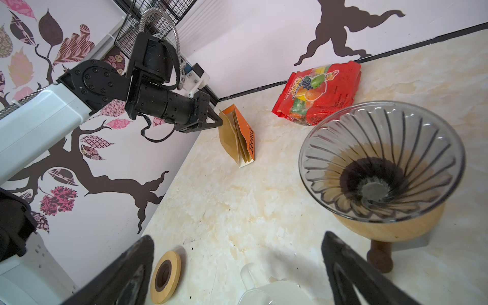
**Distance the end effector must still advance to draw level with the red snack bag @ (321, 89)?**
34 cm.

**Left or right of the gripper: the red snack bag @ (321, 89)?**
Right.

